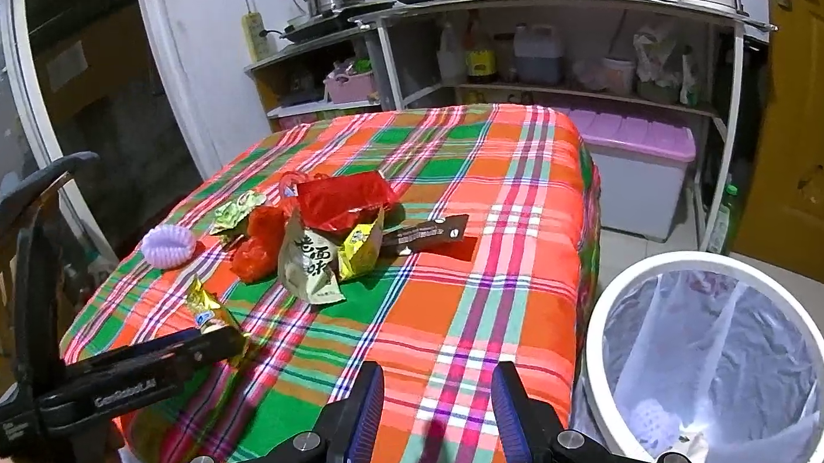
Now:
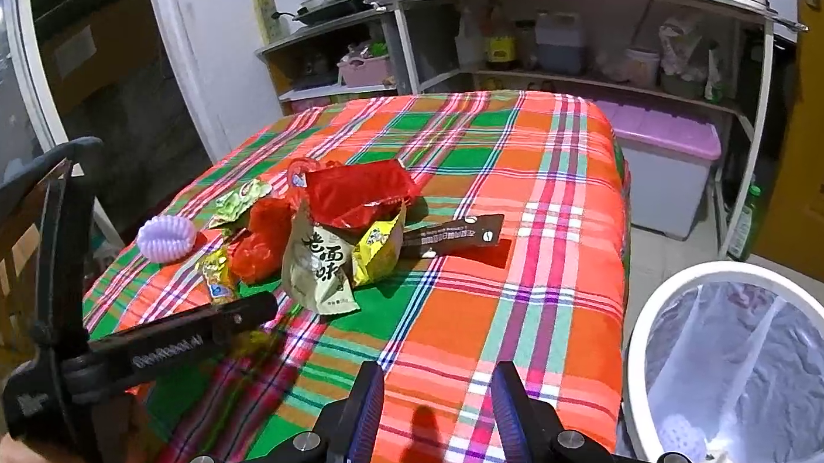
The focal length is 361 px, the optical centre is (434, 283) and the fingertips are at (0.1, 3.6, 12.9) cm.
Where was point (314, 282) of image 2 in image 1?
[305, 277]
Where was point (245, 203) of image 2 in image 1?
[242, 212]
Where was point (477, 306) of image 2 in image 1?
[446, 293]
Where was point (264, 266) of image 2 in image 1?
[261, 266]
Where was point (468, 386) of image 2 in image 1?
[437, 357]
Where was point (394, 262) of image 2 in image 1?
[374, 259]
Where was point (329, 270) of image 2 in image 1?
[318, 267]
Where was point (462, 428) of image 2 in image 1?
[431, 391]
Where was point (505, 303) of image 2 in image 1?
[470, 289]
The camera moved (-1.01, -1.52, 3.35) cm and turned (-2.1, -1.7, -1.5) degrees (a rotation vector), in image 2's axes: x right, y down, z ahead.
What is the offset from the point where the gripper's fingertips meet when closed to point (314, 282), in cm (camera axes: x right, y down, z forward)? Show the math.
Same point in image 1: (305, 277)
Lens distortion: small
Corrected for the turn = (305, 277) rotated by (2.1, 1.7, 1.5) degrees = (317, 261)
Shift in y = 261 − 282 = -21 px
Pixels from centre = 261 − 283 = -22 px
Depth = (focal length × move down − pixels from centre × move ahead) ÷ shift = (361 × (-1.52) − (-22) × 3.35) ÷ (-21) = (-548.72 − (-73.7)) ÷ (-21) = -475.02 ÷ (-21) = 22.6 cm
Right of the camera ≈ -7.8 cm
Down from the camera ≈ 0.0 cm
From the fingertips = (right, down, depth) − fingertips = (-7.8, 0.0, 22.6) − (0.1, 3.6, 12.9) = (-7.9, -3.6, 9.7) cm
Between the fingers? no
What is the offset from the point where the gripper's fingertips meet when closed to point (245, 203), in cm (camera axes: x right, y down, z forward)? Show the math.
Same point in image 1: (242, 212)
Lens distortion: too large to triangulate
Depth by eye ≈ 26.5 cm
Right of the camera ≈ -15.8 cm
Down from the camera ≈ -6.7 cm
From the fingertips = (right, down, depth) − fingertips = (-15.8, -6.7, 26.5) − (0.1, 3.6, 12.9) = (-15.9, -10.3, 13.6) cm
Between the fingers? no
